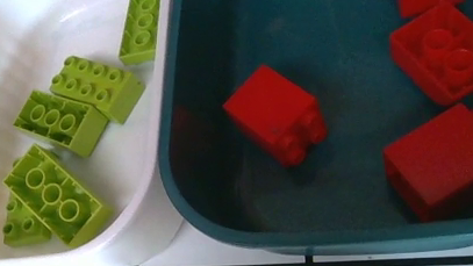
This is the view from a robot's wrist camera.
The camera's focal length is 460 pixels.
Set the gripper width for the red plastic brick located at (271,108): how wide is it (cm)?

4.7

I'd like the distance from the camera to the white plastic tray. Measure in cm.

37.2

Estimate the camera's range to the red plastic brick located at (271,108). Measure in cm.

23.2

